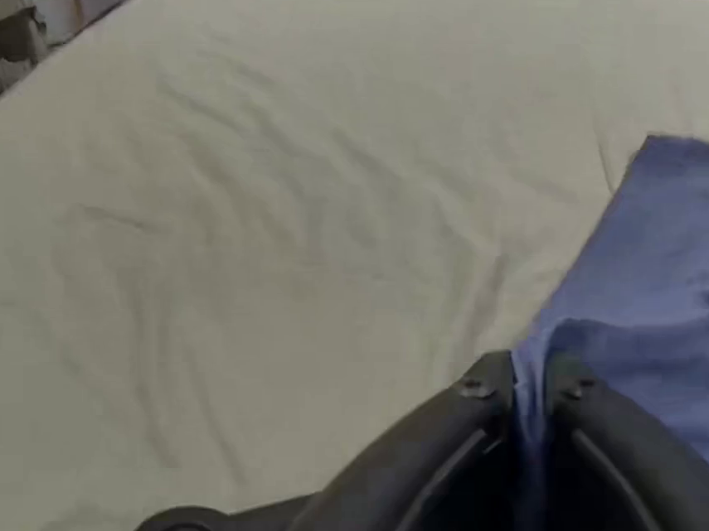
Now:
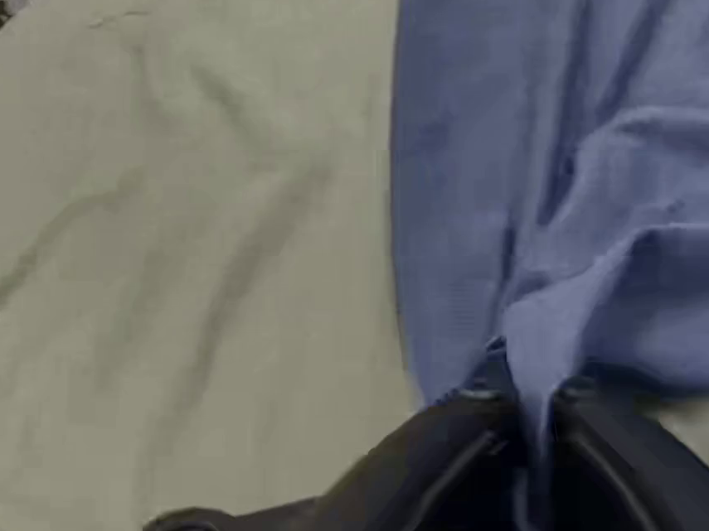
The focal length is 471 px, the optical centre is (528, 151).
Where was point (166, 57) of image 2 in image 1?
[169, 345]
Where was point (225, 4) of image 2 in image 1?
[232, 290]
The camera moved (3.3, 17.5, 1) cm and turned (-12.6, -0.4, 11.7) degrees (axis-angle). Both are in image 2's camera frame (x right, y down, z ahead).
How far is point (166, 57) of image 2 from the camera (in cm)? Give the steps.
Same point in image 1: (169, 345)
Lens distortion: too large to triangulate
Depth ≈ 24.3 cm
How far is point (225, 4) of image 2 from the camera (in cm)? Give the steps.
Same point in image 1: (232, 290)
Lens distortion: too large to triangulate
Depth ≈ 27.8 cm
